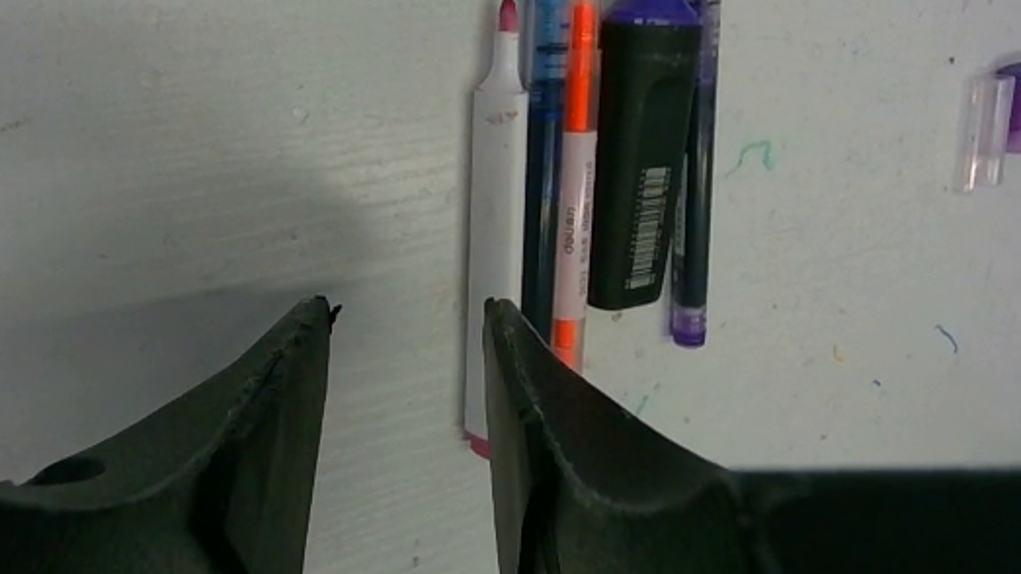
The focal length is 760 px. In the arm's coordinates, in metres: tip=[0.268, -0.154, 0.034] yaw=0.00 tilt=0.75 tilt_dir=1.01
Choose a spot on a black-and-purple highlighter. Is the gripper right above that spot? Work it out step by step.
Black-and-purple highlighter: at (643, 163)
Spot straight below the gripper: (369, 273)
Gap right in the image ≈ 0.066 m
Gap up in the image ≈ 0.022 m
Image right, in the arm's axes = (cos(yaw), sin(yaw)) = (cos(0.00), sin(0.00)) = (1.000, 0.000)
Image up, in the arm's axes = (-sin(yaw), cos(yaw)) = (0.000, 1.000)
Move = gap right · image right + gap up · image up = 0.066 · (1.000, 0.000) + 0.022 · (0.000, 1.000) = (0.066, 0.022) m
New position = tip + move = (0.268, -0.154) + (0.066, 0.022) = (0.334, -0.132) m
Distance to move = √(0.066² + 0.022²) = 0.070 m
Lined up (within 0.02 m)? 0.070 ≥ 0.02, so no
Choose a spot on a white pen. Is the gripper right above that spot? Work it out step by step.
White pen: at (496, 243)
Spot straight below the gripper: (369, 273)
Gap right in the image ≈ 0.030 m
Gap up in the image ≈ 0.005 m
Image right, in the arm's axes = (cos(yaw), sin(yaw)) = (cos(0.00), sin(0.00)) = (1.000, 0.000)
Image up, in the arm's axes = (-sin(yaw), cos(yaw)) = (0.000, 1.000)
Move = gap right · image right + gap up · image up = 0.030 · (1.000, 0.000) + 0.005 · (0.000, 1.000) = (0.030, 0.005) m
New position = tip + move = (0.268, -0.154) + (0.030, 0.005) = (0.298, -0.149) m
Distance to move = √(0.030² + 0.005²) = 0.030 m
Lined up (within 0.02 m)? 0.030 ≥ 0.02, so no
